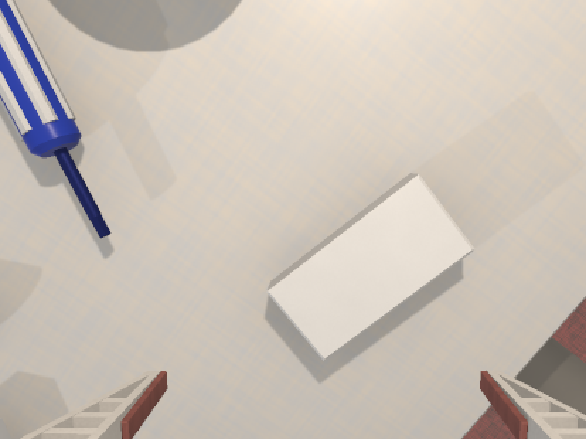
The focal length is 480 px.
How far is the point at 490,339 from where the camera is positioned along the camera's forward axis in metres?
0.24

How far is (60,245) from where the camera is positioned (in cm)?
24.4

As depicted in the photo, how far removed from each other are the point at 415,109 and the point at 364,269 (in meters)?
0.08

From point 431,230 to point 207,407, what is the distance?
0.489 feet

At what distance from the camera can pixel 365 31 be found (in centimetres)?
22.3

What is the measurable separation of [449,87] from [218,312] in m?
0.16

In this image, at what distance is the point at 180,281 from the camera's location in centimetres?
24.3

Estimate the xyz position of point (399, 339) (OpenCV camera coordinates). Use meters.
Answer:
(0.055, 0.062, 0.241)

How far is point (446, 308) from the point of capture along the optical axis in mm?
238

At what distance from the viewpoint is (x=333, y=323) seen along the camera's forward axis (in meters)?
0.22

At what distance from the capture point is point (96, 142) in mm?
237

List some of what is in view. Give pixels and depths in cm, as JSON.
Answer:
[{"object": "screwdriver", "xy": [20, 77], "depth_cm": 21.1}, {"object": "block", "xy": [370, 266], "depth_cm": 21.5}]

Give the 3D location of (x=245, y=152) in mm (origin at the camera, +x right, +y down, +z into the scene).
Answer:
(-23, -32, 233)

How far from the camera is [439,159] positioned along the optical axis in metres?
0.23

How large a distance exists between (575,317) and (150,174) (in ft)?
3.34
